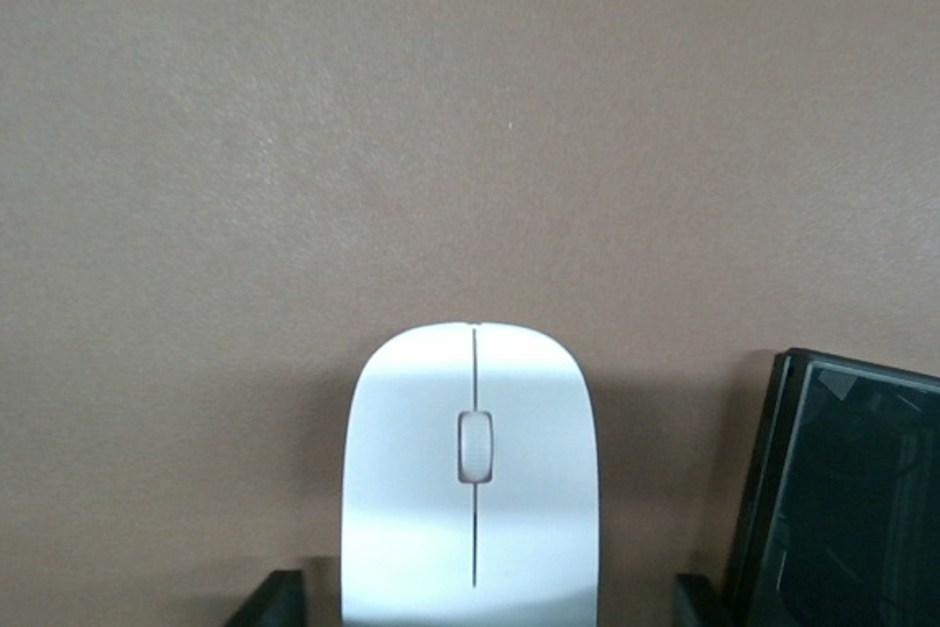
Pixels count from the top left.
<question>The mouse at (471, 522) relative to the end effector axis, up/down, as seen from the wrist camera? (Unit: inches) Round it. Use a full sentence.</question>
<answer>In the wrist view, the vertical jog that puts the tool tip in line with the mouse at (471, 522) is 1 inch up.</answer>
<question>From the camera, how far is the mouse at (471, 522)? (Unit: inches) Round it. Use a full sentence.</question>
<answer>The picture puts the mouse at (471, 522) at a depth of 6 inches.</answer>
